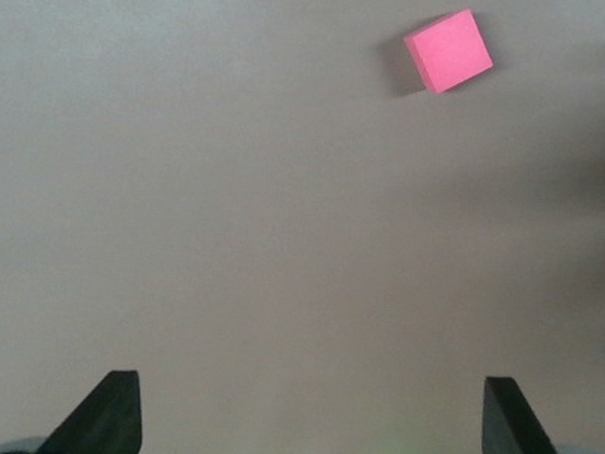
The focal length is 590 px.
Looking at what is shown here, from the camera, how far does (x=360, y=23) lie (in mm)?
579

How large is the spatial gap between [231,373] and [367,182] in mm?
282

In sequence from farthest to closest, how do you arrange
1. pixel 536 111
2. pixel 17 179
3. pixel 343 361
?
pixel 343 361
pixel 17 179
pixel 536 111

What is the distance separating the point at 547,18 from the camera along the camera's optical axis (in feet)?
1.860

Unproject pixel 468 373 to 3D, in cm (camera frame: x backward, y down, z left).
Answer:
(-69.8, 17.6, -20.0)

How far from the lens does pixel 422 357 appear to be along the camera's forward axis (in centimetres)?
69.4

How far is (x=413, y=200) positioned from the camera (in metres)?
0.634

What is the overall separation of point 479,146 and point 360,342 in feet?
0.867

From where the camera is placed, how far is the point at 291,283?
67.2 cm

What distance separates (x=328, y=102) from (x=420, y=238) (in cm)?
18.2

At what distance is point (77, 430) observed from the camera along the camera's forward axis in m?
0.127

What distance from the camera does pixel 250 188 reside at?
63.9cm

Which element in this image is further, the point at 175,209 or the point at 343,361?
the point at 343,361

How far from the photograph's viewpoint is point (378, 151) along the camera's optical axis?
619 mm

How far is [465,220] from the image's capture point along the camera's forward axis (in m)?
0.638

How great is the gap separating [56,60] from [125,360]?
34.6 centimetres

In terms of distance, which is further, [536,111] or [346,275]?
[346,275]

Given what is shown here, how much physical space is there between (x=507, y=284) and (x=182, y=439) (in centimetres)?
43.5

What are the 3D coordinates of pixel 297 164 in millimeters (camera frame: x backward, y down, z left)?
(-628, -68, 5)

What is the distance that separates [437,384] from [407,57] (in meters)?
0.386

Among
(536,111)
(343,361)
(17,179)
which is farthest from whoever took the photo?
(343,361)

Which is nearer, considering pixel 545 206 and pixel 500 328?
pixel 545 206

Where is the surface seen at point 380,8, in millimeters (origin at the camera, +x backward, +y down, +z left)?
(-573, -222, -78)
